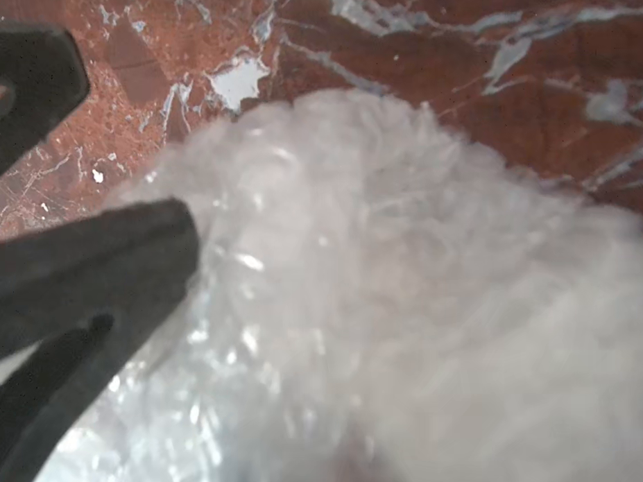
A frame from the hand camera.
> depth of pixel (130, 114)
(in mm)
Around 169 mm.
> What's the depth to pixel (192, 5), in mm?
Around 148 mm.
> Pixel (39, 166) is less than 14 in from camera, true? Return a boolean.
True
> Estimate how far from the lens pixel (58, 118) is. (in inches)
Around 3.6 in.
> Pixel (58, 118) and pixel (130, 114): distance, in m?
Around 0.082 m.
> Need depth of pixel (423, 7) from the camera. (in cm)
Around 12.6 cm.
